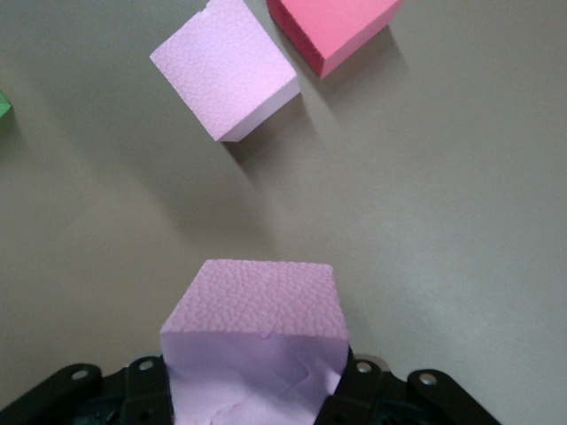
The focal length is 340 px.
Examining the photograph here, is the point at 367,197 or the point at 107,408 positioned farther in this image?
the point at 367,197

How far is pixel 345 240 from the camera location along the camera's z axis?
0.886 ft

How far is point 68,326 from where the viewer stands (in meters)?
0.301

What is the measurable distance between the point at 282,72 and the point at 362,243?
0.472 ft

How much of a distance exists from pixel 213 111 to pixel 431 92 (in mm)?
156

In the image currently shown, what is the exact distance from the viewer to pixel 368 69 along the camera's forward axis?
243mm

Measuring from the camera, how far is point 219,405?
118 millimetres

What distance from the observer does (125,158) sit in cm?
26.7

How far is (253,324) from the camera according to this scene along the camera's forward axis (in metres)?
0.114

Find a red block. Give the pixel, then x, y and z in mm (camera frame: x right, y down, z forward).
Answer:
[332,27], at (25, -103, 185)

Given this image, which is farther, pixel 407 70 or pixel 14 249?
pixel 14 249

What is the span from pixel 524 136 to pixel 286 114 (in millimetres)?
173

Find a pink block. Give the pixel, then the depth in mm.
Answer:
(252, 336), 110 mm

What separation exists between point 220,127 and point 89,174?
0.141 meters

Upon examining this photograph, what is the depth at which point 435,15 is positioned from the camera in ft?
0.765

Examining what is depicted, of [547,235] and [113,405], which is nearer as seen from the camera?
[113,405]

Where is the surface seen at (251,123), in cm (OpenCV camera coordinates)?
(-2.3, -6.0, 22.3)

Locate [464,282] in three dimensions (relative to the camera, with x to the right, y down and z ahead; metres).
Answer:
(0.142, 0.052, 0.271)

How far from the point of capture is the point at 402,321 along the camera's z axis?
282 mm
